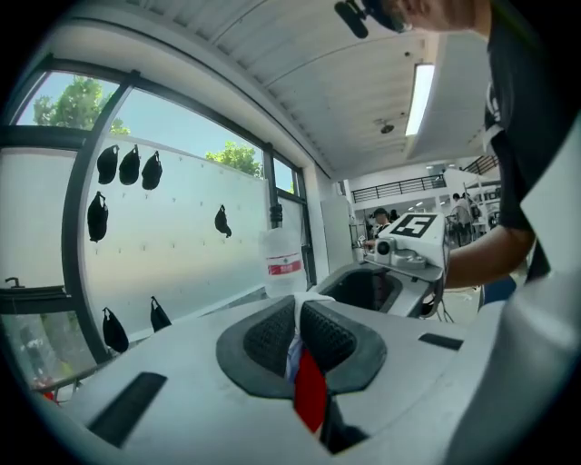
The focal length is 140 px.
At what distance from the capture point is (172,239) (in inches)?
28.93

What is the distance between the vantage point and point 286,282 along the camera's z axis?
727mm

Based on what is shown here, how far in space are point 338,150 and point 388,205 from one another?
5.871m

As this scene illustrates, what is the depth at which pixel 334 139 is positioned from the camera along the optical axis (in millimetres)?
2108

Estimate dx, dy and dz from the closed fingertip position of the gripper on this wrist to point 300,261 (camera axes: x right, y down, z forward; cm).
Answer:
(3.8, 13.1, 70.1)

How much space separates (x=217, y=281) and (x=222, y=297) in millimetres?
150

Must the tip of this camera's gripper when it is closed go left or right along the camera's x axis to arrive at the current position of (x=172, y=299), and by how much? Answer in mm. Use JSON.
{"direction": "left", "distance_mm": 792}

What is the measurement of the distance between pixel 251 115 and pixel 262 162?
58.4 centimetres

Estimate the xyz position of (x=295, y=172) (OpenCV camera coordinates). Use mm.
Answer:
(39, -1083, 2414)

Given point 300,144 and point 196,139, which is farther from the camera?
point 300,144

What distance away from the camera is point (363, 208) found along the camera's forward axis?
289.12 inches

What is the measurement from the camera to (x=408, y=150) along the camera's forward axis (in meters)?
2.065

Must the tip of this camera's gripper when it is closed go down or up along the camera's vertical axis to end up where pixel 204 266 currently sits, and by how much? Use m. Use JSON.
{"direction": "down", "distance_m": 0.218}

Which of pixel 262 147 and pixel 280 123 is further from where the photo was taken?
pixel 262 147

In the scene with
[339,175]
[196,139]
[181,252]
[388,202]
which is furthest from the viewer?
[388,202]

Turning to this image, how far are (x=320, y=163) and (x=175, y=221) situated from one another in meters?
2.650

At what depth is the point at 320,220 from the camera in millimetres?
2306

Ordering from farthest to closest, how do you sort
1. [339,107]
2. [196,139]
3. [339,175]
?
1. [339,175]
2. [339,107]
3. [196,139]

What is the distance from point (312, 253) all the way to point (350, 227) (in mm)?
795

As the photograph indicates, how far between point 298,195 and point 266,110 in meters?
1.417

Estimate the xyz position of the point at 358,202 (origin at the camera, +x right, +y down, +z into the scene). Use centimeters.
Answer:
(378.8, -161.7, 749.4)

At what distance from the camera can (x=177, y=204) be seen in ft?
2.556

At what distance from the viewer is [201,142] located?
942mm

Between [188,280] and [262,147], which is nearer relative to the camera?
[188,280]

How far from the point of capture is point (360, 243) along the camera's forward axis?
228.8 cm

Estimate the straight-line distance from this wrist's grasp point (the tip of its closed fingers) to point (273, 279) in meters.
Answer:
0.669

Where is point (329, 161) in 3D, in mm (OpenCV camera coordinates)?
(833, -1582, 2866)
